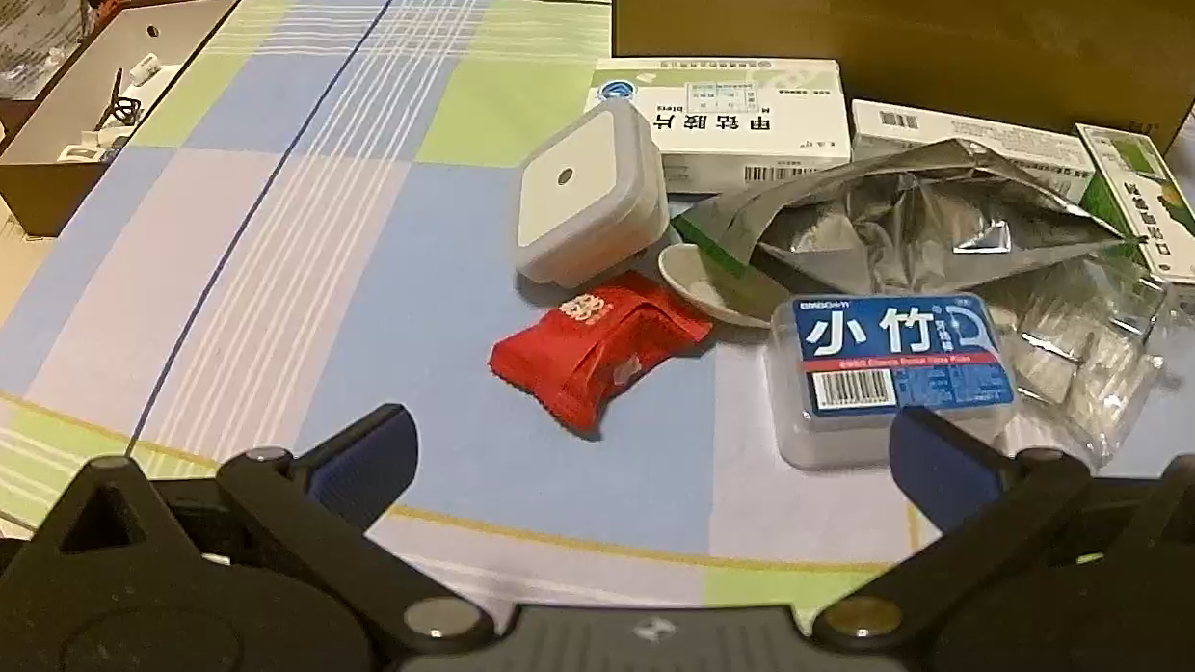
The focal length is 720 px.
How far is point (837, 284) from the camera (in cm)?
26.4
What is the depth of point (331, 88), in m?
0.367
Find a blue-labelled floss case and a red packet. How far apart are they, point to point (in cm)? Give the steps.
Blue-labelled floss case: at (897, 362), depth ≈ 23.1 cm
Red packet: at (598, 362), depth ≈ 24.3 cm
Offset across the image ≈ 10.2 cm
Depth offset = 24.3 - 23.1 = 1.2 cm
Total distance = sqrt(offset across the image^2 + depth offset^2) = sqrt(10.2^2 + 1.2^2) = 10.3 cm
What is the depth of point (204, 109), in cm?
34.8
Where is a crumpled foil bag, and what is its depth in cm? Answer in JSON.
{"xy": [912, 222], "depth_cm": 26.8}
